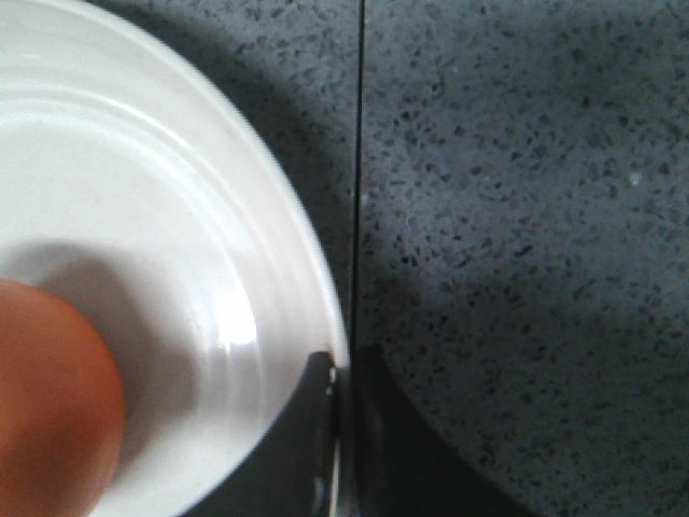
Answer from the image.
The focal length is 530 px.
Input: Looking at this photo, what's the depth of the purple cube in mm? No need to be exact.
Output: Not in the image.
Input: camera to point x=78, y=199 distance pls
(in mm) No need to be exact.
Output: 142 mm.
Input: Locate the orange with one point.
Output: x=43, y=399
